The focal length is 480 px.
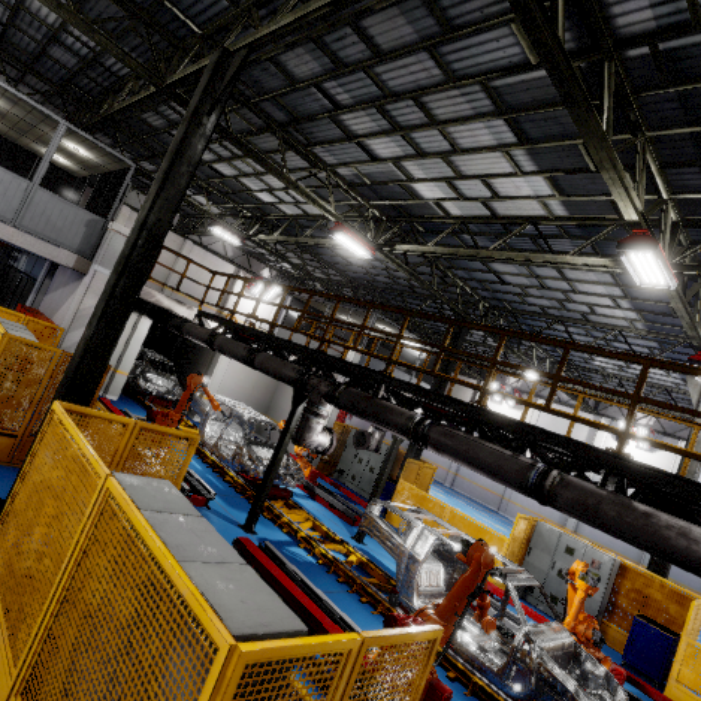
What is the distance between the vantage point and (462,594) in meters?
6.75

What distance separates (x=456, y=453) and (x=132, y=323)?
545 inches

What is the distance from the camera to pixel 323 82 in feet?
30.7

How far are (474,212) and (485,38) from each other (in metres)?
5.98

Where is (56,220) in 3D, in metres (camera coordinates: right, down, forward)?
(-7.70, -3.40, 11.51)

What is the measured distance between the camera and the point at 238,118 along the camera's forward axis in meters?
12.1

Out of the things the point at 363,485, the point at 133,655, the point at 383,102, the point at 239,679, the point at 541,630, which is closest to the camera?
the point at 239,679

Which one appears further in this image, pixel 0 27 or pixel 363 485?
pixel 363 485

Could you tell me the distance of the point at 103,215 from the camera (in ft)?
74.5

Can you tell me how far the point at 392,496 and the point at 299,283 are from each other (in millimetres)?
15763

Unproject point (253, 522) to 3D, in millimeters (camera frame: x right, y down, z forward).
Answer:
(-2154, 3668, 10449)

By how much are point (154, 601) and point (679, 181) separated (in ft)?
33.2

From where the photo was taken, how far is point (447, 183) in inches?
454

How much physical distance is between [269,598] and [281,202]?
628 inches

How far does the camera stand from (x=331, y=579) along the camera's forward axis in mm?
10003

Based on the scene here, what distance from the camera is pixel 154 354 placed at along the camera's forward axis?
65.1ft

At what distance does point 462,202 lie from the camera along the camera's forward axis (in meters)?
12.4

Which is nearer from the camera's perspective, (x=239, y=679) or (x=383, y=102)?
(x=239, y=679)

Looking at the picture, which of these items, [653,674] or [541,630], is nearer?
[541,630]

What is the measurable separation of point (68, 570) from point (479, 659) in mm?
6694

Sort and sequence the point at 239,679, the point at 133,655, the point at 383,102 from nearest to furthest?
the point at 239,679, the point at 133,655, the point at 383,102

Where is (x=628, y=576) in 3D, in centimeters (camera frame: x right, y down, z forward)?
(743, 605, 1438)

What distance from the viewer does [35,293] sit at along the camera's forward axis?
14514mm
